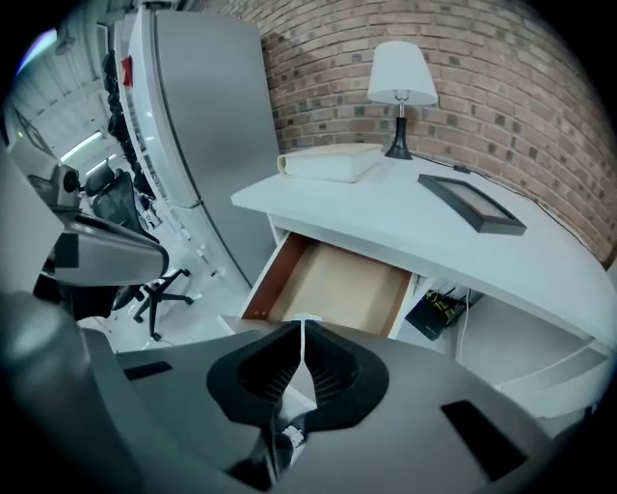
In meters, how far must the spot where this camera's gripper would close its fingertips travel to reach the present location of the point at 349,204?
0.134

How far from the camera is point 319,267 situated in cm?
39.5

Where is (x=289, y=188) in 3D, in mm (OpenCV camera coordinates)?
(-29, -99, 233)

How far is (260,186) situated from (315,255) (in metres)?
0.234

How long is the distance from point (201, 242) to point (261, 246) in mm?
373

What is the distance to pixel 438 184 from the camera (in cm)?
16.5

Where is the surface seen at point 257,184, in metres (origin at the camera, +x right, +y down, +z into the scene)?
(-0.102, -0.132, 0.283)

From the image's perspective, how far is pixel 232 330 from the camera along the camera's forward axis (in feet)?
0.774

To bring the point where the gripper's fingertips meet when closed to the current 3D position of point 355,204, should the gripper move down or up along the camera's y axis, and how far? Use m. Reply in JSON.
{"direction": "up", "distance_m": 0.105}

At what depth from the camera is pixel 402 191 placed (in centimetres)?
18.1

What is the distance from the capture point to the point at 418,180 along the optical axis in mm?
204

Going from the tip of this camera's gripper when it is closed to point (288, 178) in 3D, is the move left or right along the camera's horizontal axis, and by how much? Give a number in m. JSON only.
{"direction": "left", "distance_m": 0.031}

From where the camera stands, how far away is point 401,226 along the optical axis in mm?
123

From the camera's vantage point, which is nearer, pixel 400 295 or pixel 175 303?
pixel 400 295

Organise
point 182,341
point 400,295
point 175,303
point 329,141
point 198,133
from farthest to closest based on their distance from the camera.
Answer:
point 175,303 → point 182,341 → point 329,141 → point 198,133 → point 400,295

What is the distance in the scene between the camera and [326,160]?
0.215 m

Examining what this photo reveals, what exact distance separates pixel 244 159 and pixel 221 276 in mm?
897

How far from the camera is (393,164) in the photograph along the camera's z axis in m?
0.317

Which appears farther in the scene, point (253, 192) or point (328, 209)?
point (253, 192)

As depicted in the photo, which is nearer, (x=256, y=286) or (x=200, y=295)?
(x=256, y=286)

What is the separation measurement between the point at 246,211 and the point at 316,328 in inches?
27.63

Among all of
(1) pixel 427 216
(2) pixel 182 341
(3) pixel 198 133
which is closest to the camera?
(1) pixel 427 216

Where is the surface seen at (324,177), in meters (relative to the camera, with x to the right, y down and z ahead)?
(0.030, -0.122, 0.236)

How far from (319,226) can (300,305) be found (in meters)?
0.274

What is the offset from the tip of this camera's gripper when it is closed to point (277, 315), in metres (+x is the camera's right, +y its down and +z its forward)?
(-0.074, 0.134, 0.268)

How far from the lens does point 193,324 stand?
0.782 m

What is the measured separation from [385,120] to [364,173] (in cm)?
45.0
